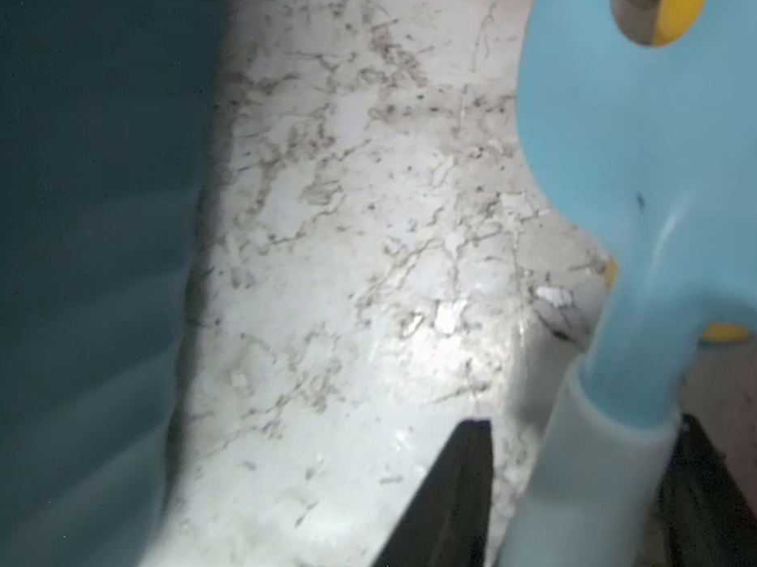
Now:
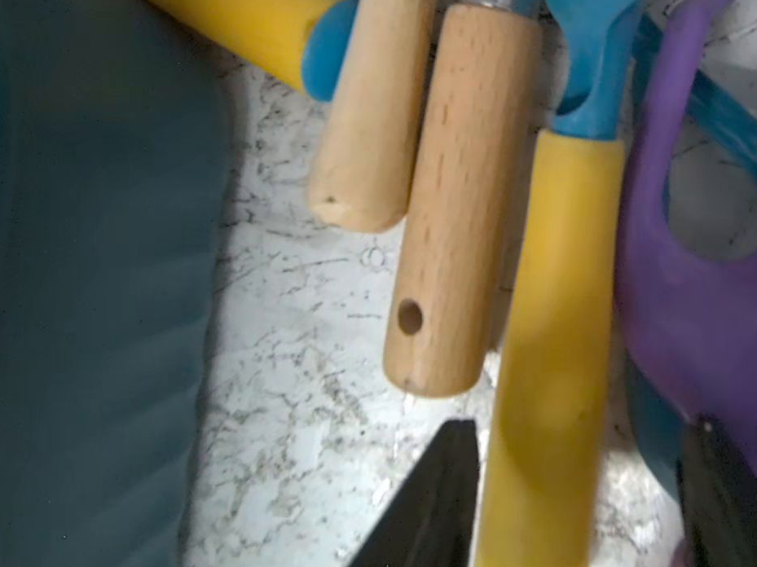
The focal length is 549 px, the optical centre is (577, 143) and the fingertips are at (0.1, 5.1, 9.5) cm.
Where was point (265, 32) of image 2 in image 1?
out of view
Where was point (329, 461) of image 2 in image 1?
[378, 135]
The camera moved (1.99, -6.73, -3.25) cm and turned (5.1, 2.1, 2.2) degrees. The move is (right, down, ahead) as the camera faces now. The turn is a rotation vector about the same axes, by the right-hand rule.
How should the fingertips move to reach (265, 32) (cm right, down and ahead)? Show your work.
Match in image 1: out of view, so can't triangulate
Estimated depth ≈ 12.4 cm
Right of the camera ≈ -7.0 cm
Down from the camera ≈ -2.3 cm
From the fingertips = (right, down, depth) − fingertips = (-7.0, -2.3, 12.4) − (0.1, 5.1, 9.5) = (-7.1, -7.4, 2.9) cm
Between the fingers? no
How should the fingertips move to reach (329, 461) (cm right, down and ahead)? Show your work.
Match in image 1: (378, 135)
Lens distortion: small, but non-square pixels can throw off triangulation
Estimated depth ≈ 14.3 cm
Right of the camera ≈ -6.4 cm
Down from the camera ≈ 7.7 cm
From the fingertips = (right, down, depth) − fingertips = (-6.4, 7.7, 14.3) − (0.1, 5.1, 9.5) = (-6.5, 2.6, 4.8) cm
Between the fingers? no
